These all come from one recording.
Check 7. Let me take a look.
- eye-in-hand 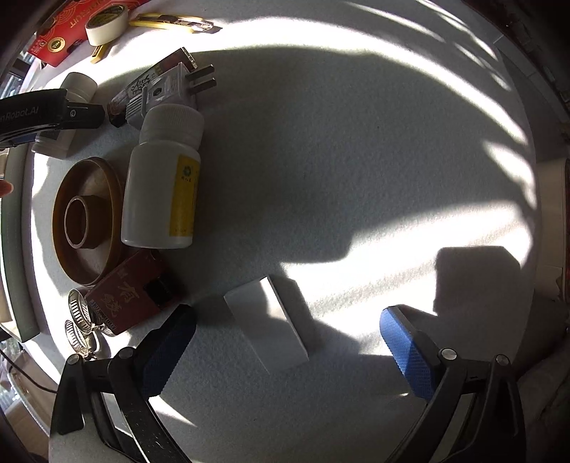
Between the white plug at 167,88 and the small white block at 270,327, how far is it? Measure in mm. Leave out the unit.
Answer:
144
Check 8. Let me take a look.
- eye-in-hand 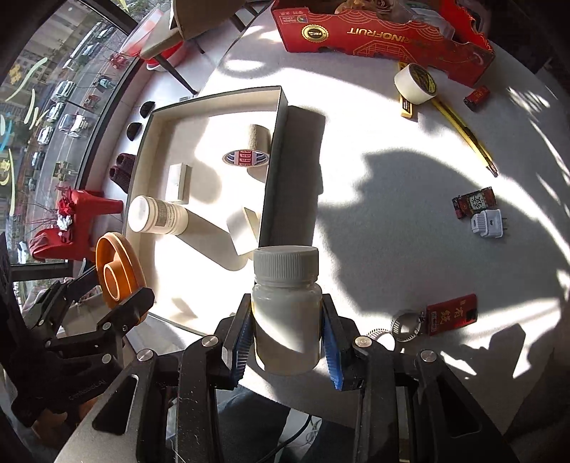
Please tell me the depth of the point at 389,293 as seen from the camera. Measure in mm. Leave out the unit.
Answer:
209
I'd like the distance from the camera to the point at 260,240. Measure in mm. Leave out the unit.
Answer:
203
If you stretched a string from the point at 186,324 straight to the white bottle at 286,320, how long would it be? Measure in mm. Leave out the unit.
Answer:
196
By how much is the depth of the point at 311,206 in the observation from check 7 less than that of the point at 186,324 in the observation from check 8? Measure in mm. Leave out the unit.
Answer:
125
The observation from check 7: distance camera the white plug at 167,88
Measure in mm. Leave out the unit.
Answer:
84
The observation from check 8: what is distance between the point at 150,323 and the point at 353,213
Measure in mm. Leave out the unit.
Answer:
326
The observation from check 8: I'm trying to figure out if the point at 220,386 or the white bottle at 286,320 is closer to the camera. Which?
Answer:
point at 220,386
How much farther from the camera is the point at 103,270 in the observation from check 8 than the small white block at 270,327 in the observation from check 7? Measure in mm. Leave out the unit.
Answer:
49
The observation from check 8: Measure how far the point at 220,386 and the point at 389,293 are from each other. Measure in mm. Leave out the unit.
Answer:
195
